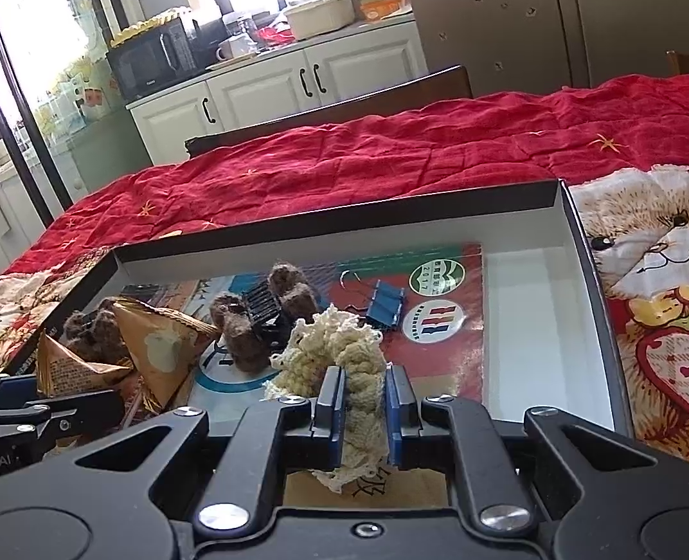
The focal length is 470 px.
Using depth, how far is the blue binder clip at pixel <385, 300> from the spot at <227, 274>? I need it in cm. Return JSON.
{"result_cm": 12.4}
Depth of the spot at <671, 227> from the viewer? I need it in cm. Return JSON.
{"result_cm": 22.1}
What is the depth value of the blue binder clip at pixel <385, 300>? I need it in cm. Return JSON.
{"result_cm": 23.3}
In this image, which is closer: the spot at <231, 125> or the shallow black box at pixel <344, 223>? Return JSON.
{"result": "shallow black box at pixel <344, 223>"}
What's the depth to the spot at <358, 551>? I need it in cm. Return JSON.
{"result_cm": 5.1}
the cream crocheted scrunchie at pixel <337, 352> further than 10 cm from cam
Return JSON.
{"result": true}
